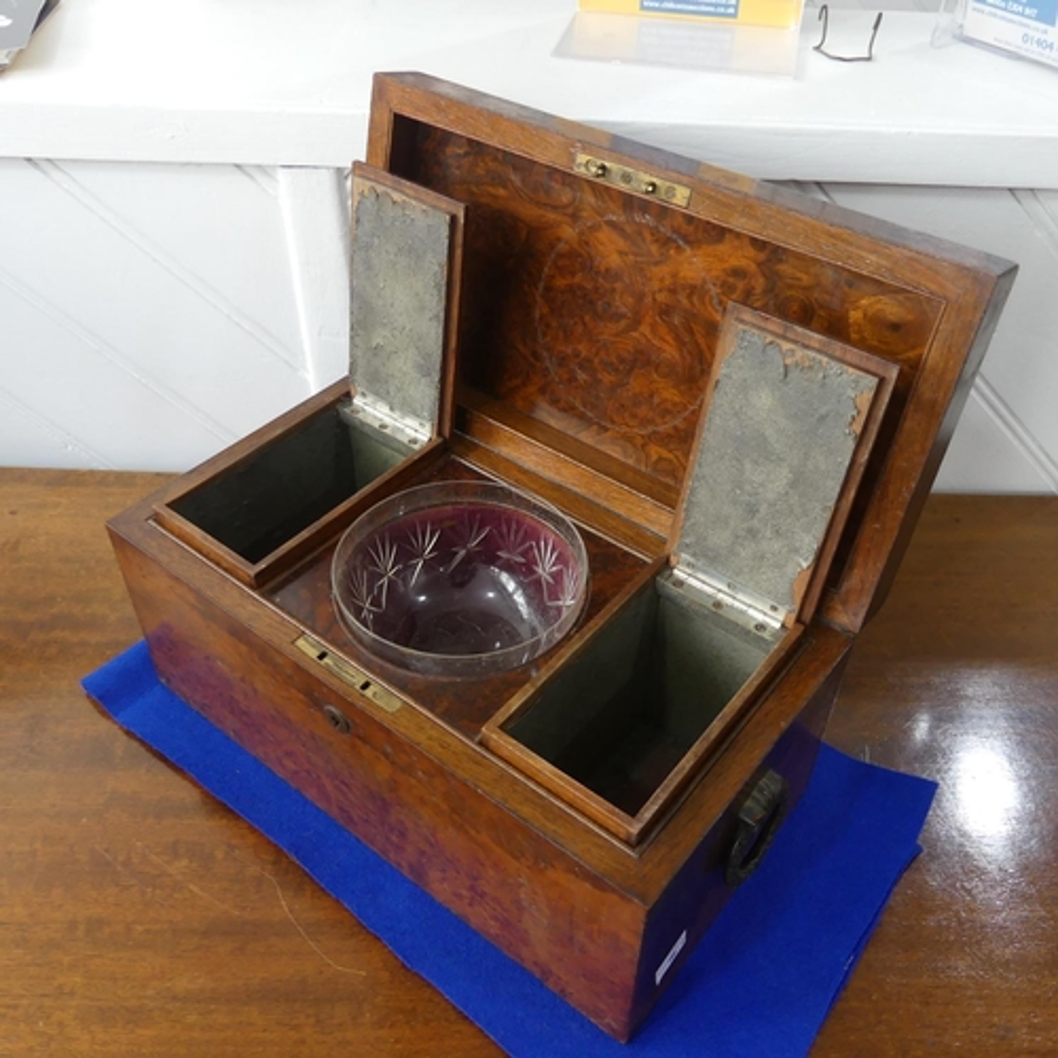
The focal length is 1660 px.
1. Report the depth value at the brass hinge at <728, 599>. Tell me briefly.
72.9 cm.
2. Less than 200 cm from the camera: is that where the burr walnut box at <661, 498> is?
Yes.
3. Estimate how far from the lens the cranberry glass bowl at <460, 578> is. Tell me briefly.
About 81.8 cm.
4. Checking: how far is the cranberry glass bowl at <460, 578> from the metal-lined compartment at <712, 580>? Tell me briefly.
Somewhere around 14.3 cm.
